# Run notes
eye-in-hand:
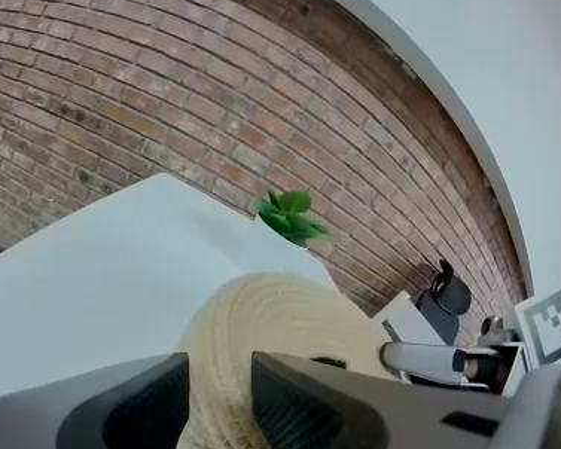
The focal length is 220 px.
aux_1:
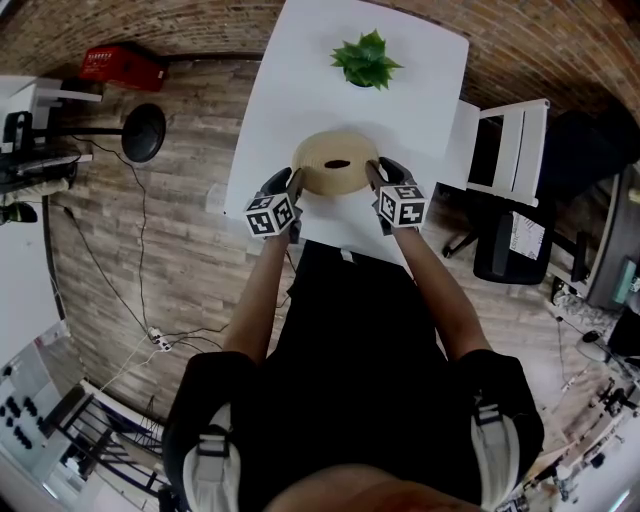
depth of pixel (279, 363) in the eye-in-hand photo 90 millimeters or so.
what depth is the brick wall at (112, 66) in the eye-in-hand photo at It's 454 millimeters away.
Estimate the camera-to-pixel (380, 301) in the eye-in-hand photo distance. 991 millimeters, roughly.
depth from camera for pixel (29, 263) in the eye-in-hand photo I'd say 128 millimeters.
